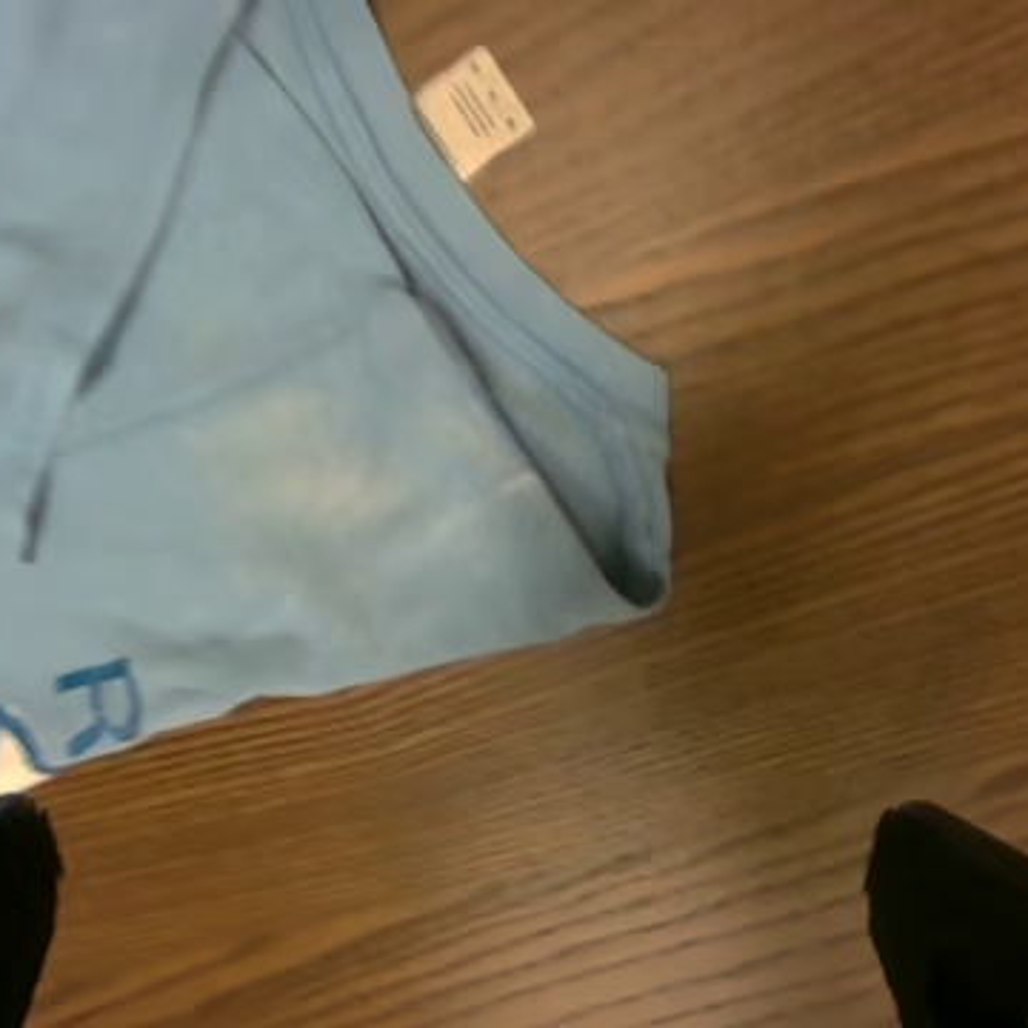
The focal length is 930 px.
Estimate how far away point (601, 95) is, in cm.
23.8
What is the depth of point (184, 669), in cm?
28.8
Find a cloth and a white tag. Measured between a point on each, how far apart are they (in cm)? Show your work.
Cloth: at (98, 426), depth ≈ 27.9 cm
White tag: at (478, 118), depth ≈ 24.4 cm
Difference in the image plane ≈ 13.8 cm
Depth difference = 27.9 − 24.4 = 3.5 cm
Straight-line distance = √(difference in the image plane² + depth difference²) = √(13.8² + 3.5²) = 14.2 cm
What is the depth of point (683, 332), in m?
0.245
